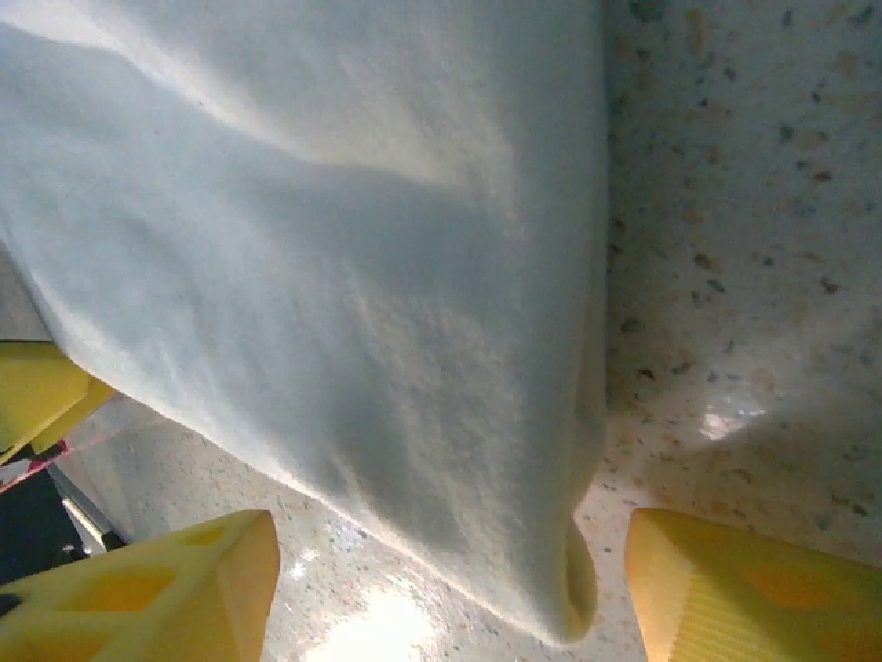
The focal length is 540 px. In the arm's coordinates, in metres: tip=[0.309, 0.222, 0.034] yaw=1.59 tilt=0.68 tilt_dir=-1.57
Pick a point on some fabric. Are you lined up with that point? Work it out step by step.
Fabric: at (308, 224)
Where the gripper would land if lowered straight down: (524, 467)
Gap right in the picture ≈ -0.032 m
Gap up in the picture ≈ 0.050 m
Picture right, in the arm's axes = (cos(yaw), sin(yaw)) = (cos(1.59), sin(1.59)) = (-0.019, 1.000)
Picture up, in the arm's axes = (-sin(yaw), cos(yaw)) = (-1.000, -0.019)
Move = gap right * picture right + gap up * picture up = -0.032 * (-0.019, 1.000) + 0.050 * (-1.000, -0.019) = (-0.049, -0.033) m
Goal = tip + move = (0.309, 0.222) + (-0.049, -0.033) = (0.260, 0.189) m
Distance to move = sqrt((-0.049)^2 + (-0.033)^2) = 0.059 m
Lined up (within 0.02 m)? 0.059 >= 0.02, so no
